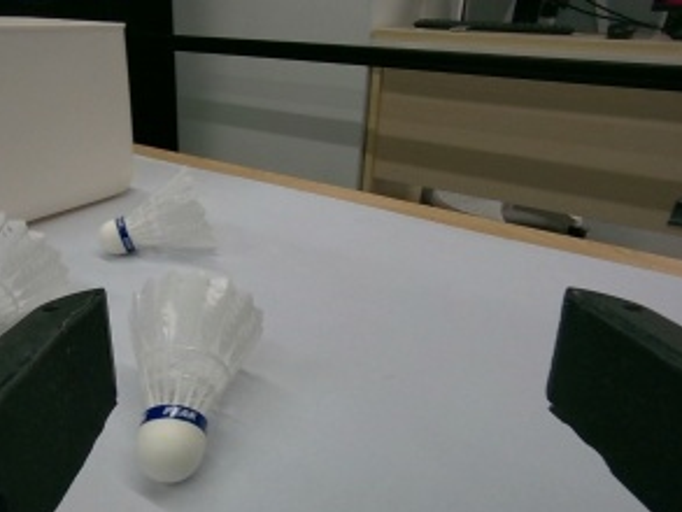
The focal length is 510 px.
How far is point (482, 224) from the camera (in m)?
0.49
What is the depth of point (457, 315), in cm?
30.2
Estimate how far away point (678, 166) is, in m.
1.17
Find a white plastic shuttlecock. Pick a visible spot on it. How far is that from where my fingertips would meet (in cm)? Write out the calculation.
Where the fingertips would meet: pixel (327, 308), depth: about 11.2 cm
White plastic shuttlecock: pixel (194, 317), depth: about 21.2 cm
Forward = object depth - fingertip depth = 21.2 - 11.2 = 10.0 cm
Right of the fingertips: about -4.8 cm
Down from the fingertips: about 1.0 cm
Total distance = sqrt(forward^2 + right^2 + down^2) = sqrt(10.0^2 + (-4.8)^2 + 1.0^2) = 11.1 cm
